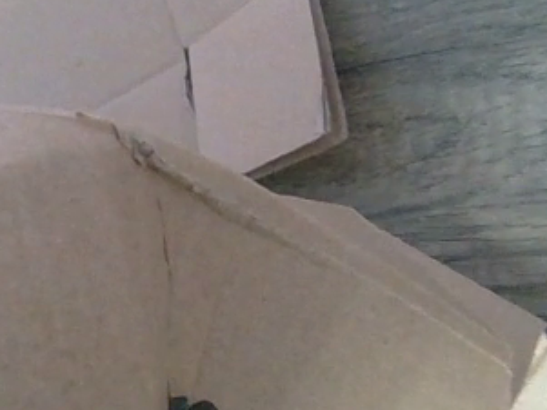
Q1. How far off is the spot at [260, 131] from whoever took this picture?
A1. 23.1 cm

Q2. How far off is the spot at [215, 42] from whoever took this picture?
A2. 25.3 cm

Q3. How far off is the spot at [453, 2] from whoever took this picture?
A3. 22.6 cm

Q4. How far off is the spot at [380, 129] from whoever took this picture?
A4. 23.7 cm

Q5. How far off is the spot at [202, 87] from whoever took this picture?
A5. 25.3 cm

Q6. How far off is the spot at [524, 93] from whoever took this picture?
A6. 21.8 cm

